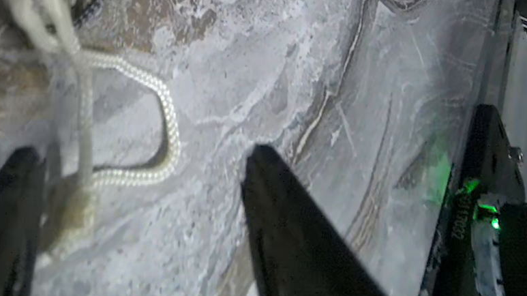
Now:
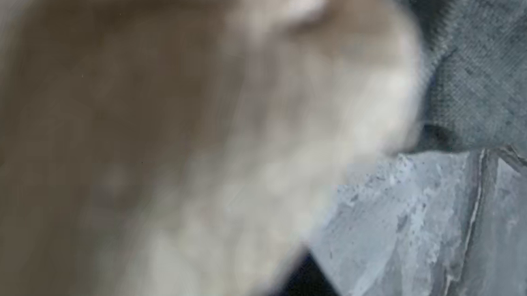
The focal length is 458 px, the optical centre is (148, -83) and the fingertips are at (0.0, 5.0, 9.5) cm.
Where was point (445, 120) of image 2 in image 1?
out of view
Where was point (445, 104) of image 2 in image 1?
out of view
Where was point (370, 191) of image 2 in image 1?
[264, 23]
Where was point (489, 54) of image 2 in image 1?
out of view
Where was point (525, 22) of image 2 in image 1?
out of view
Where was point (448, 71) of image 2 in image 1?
out of view
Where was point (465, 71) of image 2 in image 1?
out of view
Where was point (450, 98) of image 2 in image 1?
out of view
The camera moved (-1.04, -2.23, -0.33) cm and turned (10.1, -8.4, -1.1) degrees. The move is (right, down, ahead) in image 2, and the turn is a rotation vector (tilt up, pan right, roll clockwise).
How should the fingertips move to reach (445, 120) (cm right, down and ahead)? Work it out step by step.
Same point in image 1: out of view, so can't triangulate
Depth by eye ≈ 11.6 cm
Right of the camera ≈ 7.5 cm
Down from the camera ≈ 4.8 cm
Offset = (right, down, depth) - fingertips = (7.5, 4.8, 11.6) - (0.0, 5.0, 9.5) = (7.5, -0.2, 2.1) cm
Between the fingers? no
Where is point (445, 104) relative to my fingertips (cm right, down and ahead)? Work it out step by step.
Same point in image 1: out of view, so can't triangulate
Depth by eye ≈ 11.4 cm
Right of the camera ≈ 7.4 cm
Down from the camera ≈ 4.4 cm
Offset = (right, down, depth) - fingertips = (7.4, 4.4, 11.4) - (0.0, 5.0, 9.5) = (7.4, -0.6, 1.9) cm
Between the fingers? no
